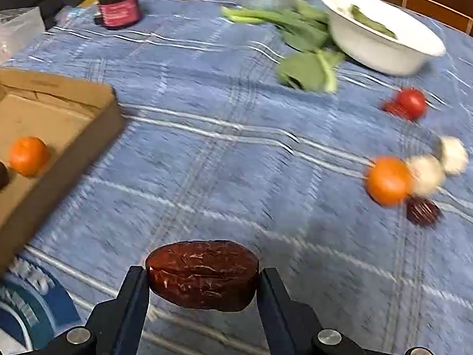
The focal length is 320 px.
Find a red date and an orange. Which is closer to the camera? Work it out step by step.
Red date: pixel (194, 275), depth ≈ 11.4 cm
Orange: pixel (27, 155), depth ≈ 22.2 cm
Compare the depths: 11.4 < 22.2
Closer: red date
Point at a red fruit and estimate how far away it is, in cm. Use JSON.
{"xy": [411, 99], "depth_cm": 23.5}
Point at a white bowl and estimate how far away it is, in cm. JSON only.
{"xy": [400, 57], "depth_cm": 25.3}
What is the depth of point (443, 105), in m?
0.254
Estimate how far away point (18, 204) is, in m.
0.180
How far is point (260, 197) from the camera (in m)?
0.209
